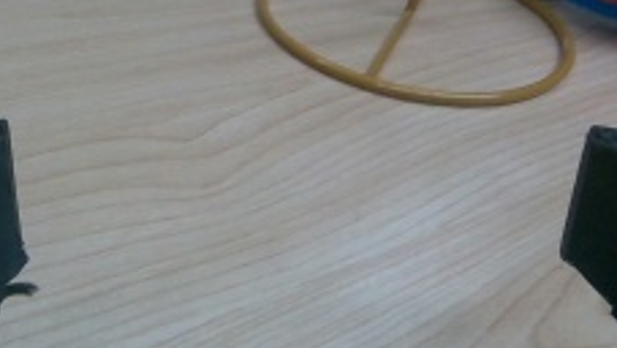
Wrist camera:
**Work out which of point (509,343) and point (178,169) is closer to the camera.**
point (509,343)

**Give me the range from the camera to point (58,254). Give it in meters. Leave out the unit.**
0.169

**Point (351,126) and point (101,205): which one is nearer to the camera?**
point (101,205)

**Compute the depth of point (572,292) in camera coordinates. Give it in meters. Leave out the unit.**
0.189

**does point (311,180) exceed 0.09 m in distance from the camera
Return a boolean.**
true

